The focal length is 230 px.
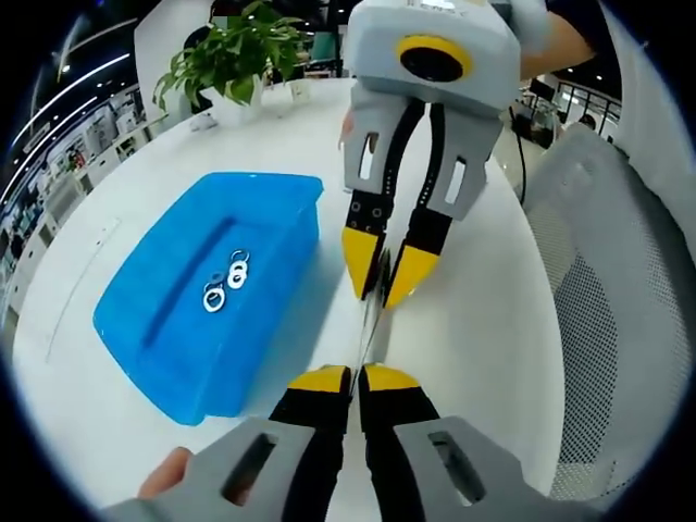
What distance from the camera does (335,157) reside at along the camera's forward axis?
0.977ft

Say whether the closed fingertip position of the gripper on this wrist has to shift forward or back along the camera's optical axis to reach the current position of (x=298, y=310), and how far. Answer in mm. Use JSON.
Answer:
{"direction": "forward", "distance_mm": 33}

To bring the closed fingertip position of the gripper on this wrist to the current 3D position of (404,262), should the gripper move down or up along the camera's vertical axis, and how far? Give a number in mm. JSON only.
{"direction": "up", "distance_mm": 59}

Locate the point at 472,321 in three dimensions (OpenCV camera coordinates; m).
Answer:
(0.084, 0.041, 0.142)

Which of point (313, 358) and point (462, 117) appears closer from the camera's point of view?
point (462, 117)

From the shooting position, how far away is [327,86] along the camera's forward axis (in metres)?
0.888

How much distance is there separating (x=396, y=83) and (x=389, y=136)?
32mm

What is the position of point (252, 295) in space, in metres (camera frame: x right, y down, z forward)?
(-0.048, 0.016, 0.104)

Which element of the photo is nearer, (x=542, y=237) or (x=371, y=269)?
(x=371, y=269)

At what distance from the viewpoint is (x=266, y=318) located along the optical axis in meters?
0.123

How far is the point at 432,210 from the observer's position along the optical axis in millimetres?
114

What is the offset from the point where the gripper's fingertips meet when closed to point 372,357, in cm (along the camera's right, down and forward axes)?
(0.8, -0.2, 1.3)

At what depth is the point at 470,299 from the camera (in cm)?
15.4

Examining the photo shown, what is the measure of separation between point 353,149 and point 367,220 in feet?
0.135

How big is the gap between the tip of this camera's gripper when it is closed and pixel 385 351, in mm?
23

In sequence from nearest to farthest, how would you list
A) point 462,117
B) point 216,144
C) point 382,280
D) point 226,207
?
point 462,117 < point 382,280 < point 226,207 < point 216,144

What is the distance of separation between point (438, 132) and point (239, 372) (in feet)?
0.540

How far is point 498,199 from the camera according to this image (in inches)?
9.66

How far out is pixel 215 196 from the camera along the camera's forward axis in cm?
18.3

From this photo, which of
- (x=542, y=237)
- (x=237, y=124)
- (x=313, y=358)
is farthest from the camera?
(x=237, y=124)

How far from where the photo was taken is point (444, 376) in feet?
0.390

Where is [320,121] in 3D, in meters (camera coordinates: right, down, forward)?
(-0.070, -0.307, 0.429)

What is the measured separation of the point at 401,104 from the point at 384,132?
19 mm

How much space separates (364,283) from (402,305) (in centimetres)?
3.3

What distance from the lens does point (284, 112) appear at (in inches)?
20.03

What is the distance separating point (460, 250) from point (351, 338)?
0.399 ft
